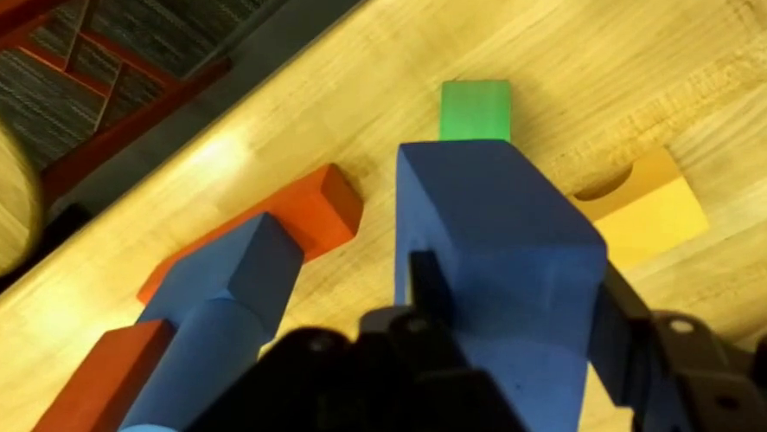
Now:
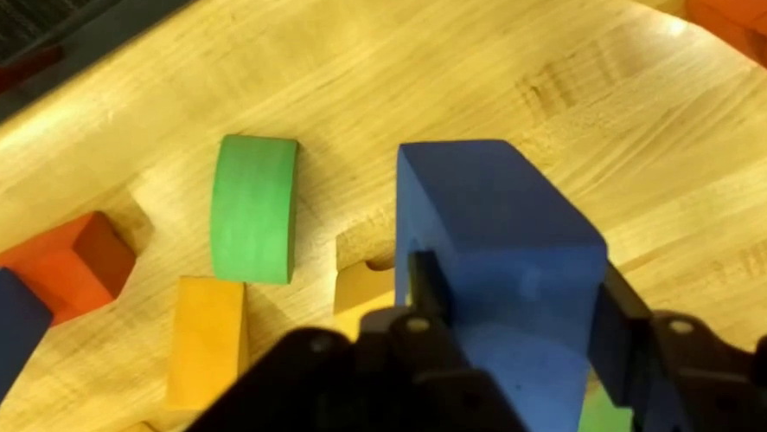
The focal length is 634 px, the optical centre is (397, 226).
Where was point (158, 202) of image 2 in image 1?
[385, 149]
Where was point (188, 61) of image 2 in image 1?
[411, 17]
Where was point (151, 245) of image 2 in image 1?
[376, 191]
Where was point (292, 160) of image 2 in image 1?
[508, 99]
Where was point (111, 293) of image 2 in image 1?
[352, 232]
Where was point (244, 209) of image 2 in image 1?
hidden
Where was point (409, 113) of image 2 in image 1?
[617, 43]
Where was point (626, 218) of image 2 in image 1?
out of view
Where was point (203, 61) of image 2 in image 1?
[424, 15]
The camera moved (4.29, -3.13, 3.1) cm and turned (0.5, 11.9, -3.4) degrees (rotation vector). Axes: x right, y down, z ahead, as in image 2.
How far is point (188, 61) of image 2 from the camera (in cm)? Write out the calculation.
In image 1: (411, 17)
Lens distortion: small
With the camera's turn undone = (411, 17) rotated by (-0.5, -11.9, 3.4) degrees = (291, 17)
Parallax in x = 291 − 188 = 103 px
Pixels from centre = 291 − 397 = -106 px
Depth = (focal length × move right − pixels from centre × move ahead) ÷ parallax = (634 × 4.29 − (-106) × 3.1) ÷ 103 = (2719.86 − (-328.6)) ÷ 103 = 3048.46 ÷ 103 = 29.6 cm
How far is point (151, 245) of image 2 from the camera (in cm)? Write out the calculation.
In image 1: (376, 191)
Lens distortion: small
With the camera's turn undone = (376, 191) rotated by (-0.5, -11.9, 3.4) degrees = (243, 190)
Parallax in x = 243 − 151 = 92 px
Pixels from centre = 243 − 397 = -154 px
Depth = (focal length × move right − pixels from centre × move ahead) ÷ parallax = (634 × 4.29 − (-154) × 3.1) ÷ 92 = (2719.86 − (-477.4)) ÷ 92 = 3197.26 ÷ 92 = 34.8 cm
